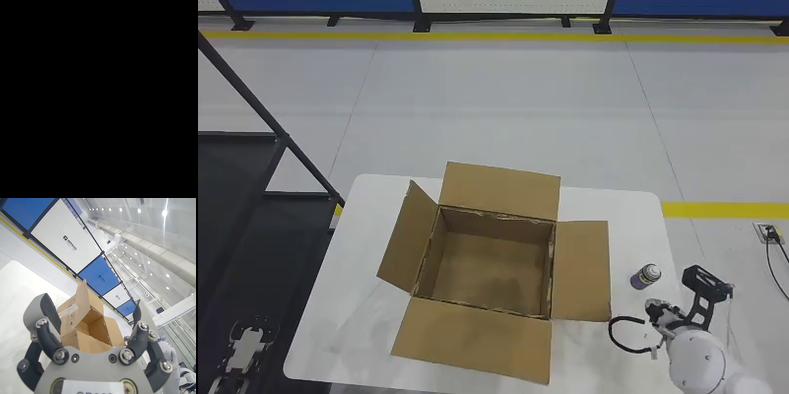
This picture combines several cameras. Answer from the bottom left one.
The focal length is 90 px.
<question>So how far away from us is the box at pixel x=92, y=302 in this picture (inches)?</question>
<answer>Approx. 25.3 in</answer>
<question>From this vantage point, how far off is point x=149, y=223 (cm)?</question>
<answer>Approx. 748.1 cm</answer>
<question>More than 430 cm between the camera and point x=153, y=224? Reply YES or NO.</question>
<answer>YES</answer>
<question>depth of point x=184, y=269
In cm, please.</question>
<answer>Approx. 628.2 cm</answer>
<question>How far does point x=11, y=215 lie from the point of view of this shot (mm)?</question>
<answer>Approx. 1380 mm</answer>
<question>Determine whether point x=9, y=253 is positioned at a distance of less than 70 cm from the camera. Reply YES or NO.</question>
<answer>NO</answer>
